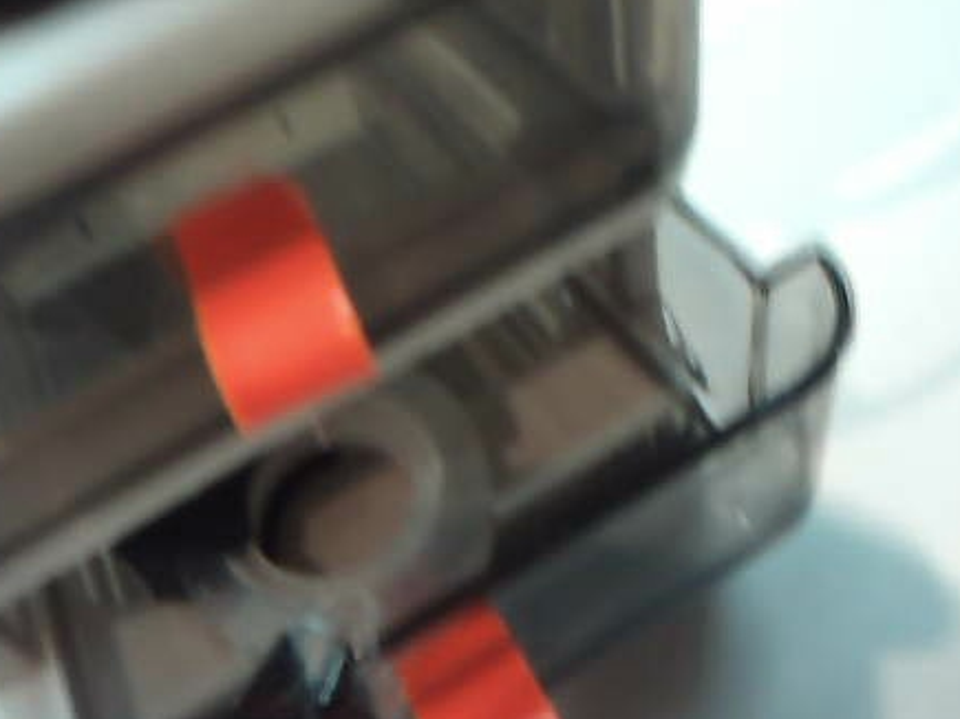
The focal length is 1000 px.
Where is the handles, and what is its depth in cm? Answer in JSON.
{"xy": [268, 298], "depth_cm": 10.8}
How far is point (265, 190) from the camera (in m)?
0.112
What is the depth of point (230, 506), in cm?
16.0
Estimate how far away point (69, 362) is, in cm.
11.6
